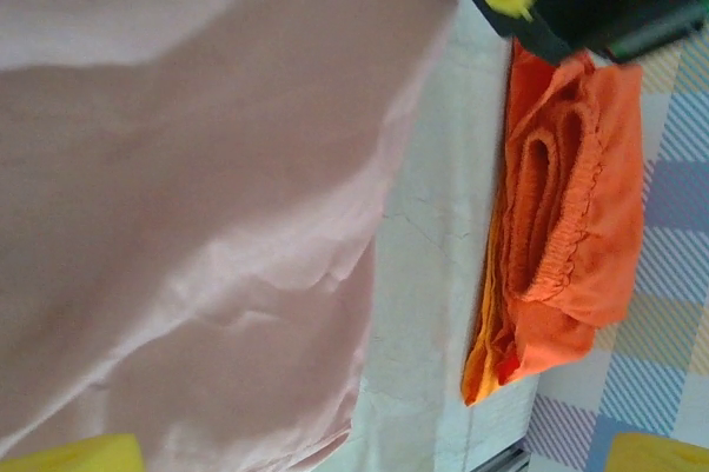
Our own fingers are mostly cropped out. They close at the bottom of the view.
The along-axis distance from the fingertips to the pink shorts located at 177,236 works out to 6.9 centimetres.
Horizontally, the pink shorts located at 177,236 are offset from the gripper to the left.
Projected onto the approach axis, the distance from the fingertips to the orange shorts located at 572,199 comes to 30.6 centimetres.
The side of the gripper that the orange shorts located at 572,199 is on is the right.
